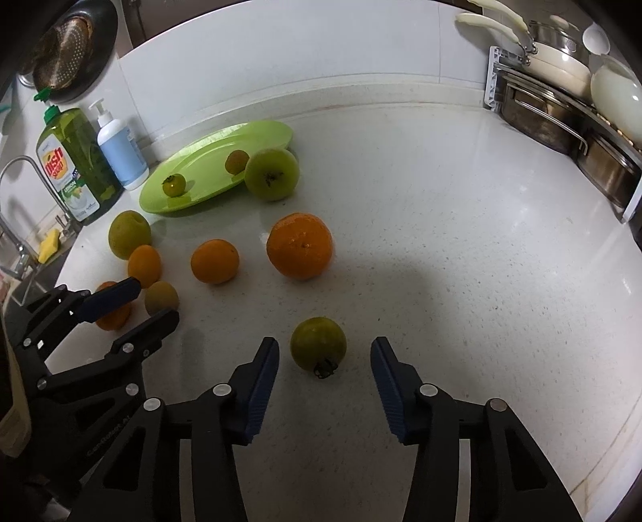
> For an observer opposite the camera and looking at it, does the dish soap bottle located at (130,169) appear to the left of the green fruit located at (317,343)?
No.
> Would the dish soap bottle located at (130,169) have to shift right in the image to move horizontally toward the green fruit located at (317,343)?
Yes.
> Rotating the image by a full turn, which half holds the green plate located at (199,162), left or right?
Left.
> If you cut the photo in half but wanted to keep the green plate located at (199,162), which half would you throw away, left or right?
Right.
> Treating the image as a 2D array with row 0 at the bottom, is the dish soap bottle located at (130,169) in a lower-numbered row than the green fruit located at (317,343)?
No.
